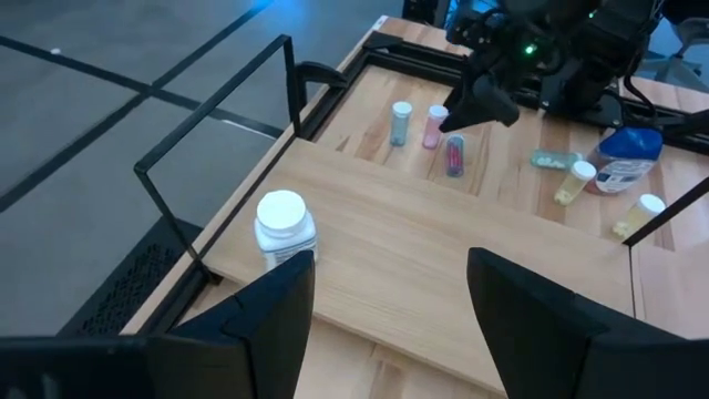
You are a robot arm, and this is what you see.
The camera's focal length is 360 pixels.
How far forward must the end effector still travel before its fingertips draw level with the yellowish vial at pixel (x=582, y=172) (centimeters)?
About 32.1 cm.
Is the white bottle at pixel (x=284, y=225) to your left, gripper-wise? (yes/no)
Yes.
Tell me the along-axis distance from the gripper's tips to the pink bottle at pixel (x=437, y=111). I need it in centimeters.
About 40.4 cm.
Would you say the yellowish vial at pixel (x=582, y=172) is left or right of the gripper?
Right.
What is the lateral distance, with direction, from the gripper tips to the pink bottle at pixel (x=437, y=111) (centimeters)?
Right by 9.6 cm.
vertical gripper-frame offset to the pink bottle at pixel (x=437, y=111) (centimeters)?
Up by 0.6 cm.
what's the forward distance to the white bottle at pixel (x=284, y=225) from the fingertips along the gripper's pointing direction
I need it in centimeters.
About 15.9 cm.
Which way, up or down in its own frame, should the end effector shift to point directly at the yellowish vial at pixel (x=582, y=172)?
Down.
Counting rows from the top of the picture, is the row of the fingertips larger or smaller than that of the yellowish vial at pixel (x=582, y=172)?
Larger.
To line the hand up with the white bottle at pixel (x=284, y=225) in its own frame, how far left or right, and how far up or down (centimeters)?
Left by 6.8 cm, then down by 5.6 cm.
